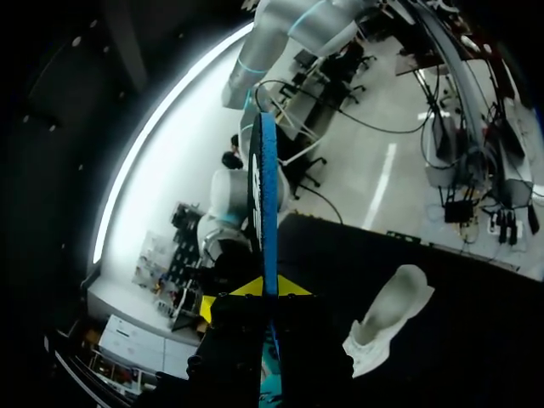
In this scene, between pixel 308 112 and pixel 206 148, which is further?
pixel 308 112

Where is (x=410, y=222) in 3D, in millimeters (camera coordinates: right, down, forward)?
(944, 93, 956)

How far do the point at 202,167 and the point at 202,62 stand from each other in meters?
1.92

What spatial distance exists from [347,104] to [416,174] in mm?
2094

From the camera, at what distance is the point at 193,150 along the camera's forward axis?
2705 mm

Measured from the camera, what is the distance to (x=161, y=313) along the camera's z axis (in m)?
2.56

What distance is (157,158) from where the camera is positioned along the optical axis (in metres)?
2.50

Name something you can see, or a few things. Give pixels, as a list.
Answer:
- insole (269, 195)

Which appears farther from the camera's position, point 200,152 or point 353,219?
point 200,152

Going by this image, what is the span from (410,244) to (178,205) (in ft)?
8.97

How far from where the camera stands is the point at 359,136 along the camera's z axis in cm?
189.4

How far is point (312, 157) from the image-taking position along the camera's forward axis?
8.709ft

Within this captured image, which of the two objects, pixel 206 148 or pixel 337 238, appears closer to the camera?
pixel 337 238

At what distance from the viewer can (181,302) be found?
199.1 centimetres

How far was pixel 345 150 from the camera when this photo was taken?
2.03 meters

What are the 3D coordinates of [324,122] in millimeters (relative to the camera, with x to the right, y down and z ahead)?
(942, -1558, 2906)

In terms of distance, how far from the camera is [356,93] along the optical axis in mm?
2385

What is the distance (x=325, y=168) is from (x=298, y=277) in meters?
1.87
